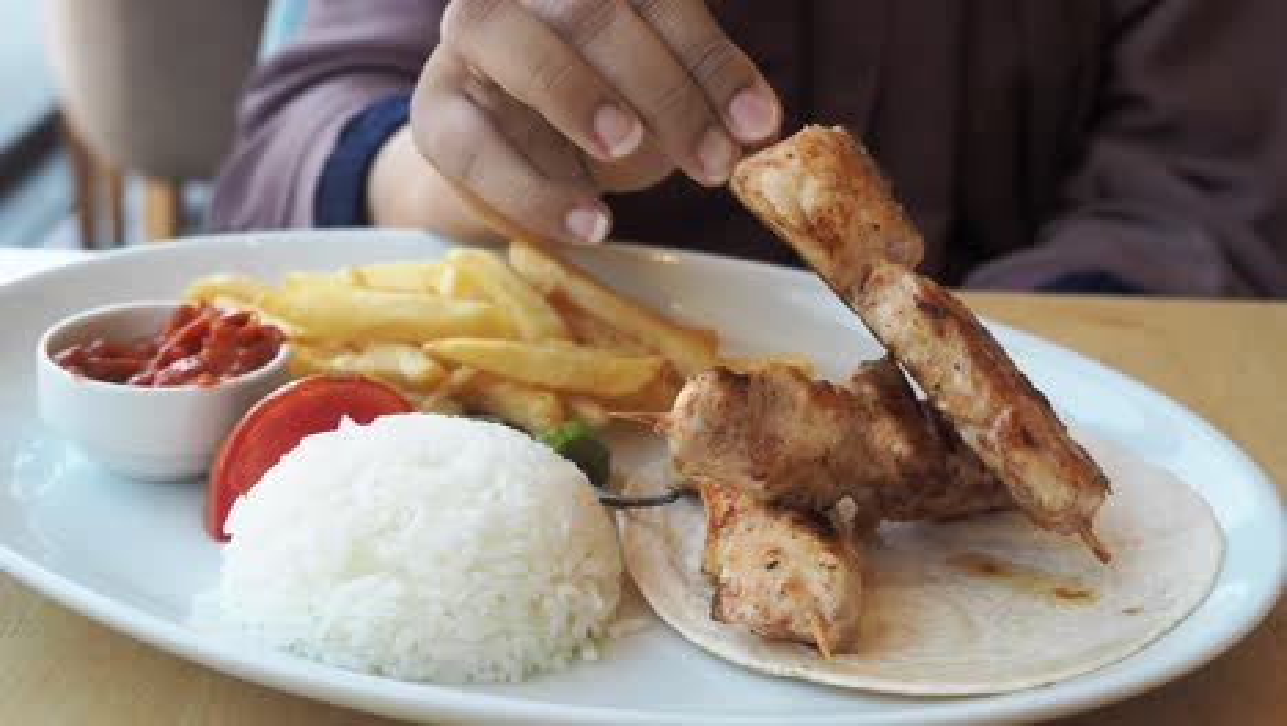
**Question:** Can you estimate how long the french fry at x=380, y=314 is (centimetres)? Digits only.
**Answer:** 7.5

**Question:** how long the flatbread at x=966, y=592 is (centimetres)? Digits only.
**Answer:** 14.2

**Question:** Check the length of the chicken piece on skewer at x=919, y=320. Answer in centimetres. Digits only.
**Answer:** 13.2

**Question:** how long the pile of french fries at x=482, y=336 in real life
Answer in centimetres. Digits only.
**Answer:** 17.5

**Question:** Tell me the distance from the viewpoint to the chicken piece on skewer at x=919, y=320. Answer in centimetres. Digits only.
**Answer:** 61.0

**Question:** Looking at the small white bowl at x=141, y=408, how wide is it (centimetres)? Digits only.
**Answer:** 5.6

